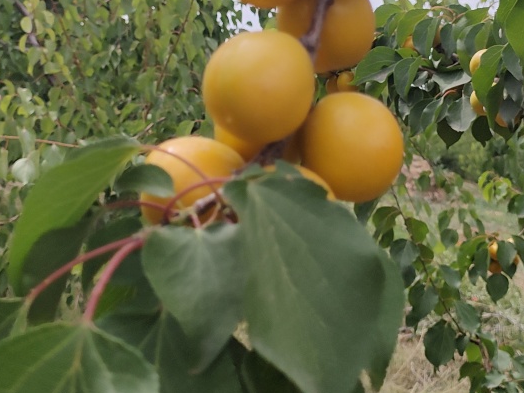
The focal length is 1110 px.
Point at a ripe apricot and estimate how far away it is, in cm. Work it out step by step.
Pixel: (258, 86)
Edge pixels: (233, 134), (287, 33)
Size in the image = sqrt((287 - 233)^2 + (134 - 33)^2) = 115 px
Actual size ≈ 3.7 cm
Depth = focal length * actual size / size in the image = 1110 * 3.7 / 115 = 35.7 cm
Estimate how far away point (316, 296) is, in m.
0.32
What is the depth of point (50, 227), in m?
0.36
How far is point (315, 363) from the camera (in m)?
0.32
